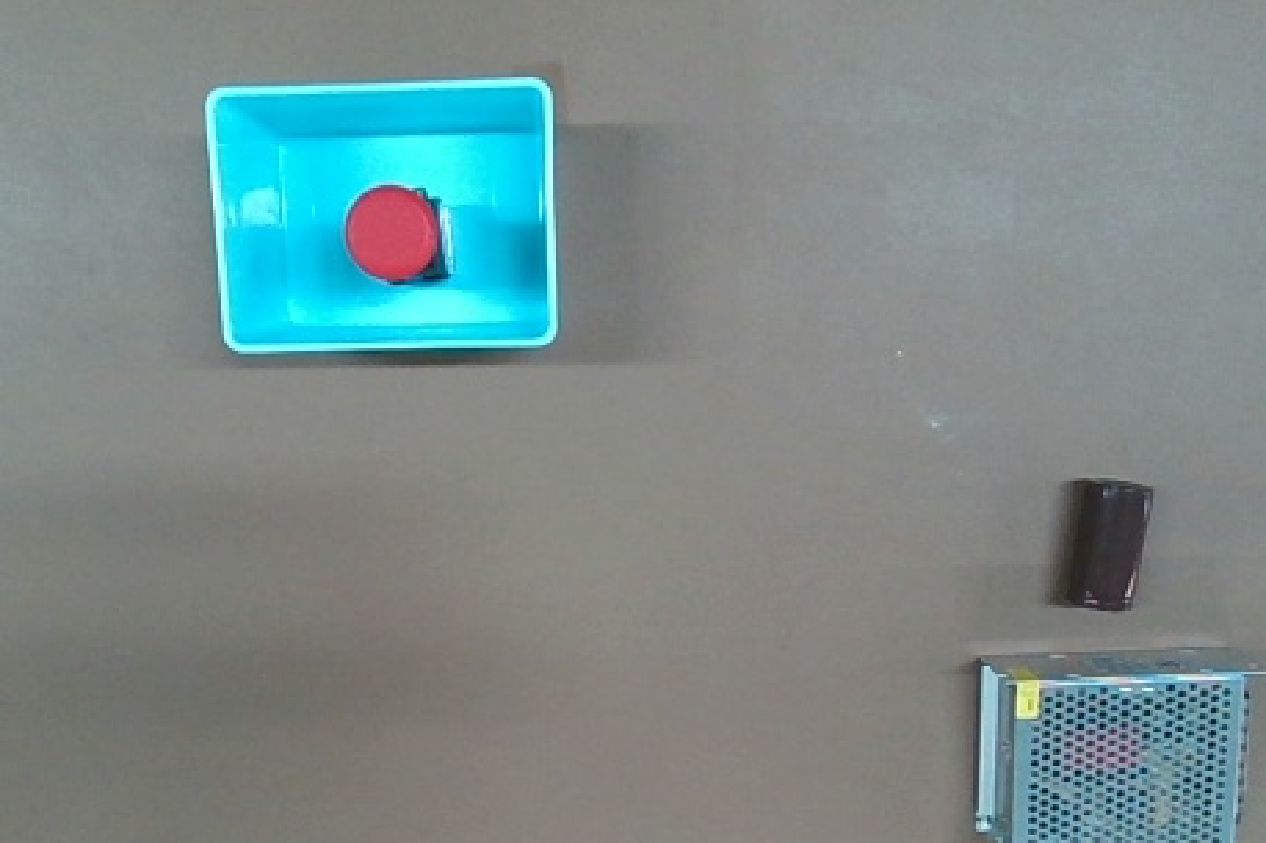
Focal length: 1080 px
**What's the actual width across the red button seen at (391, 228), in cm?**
4

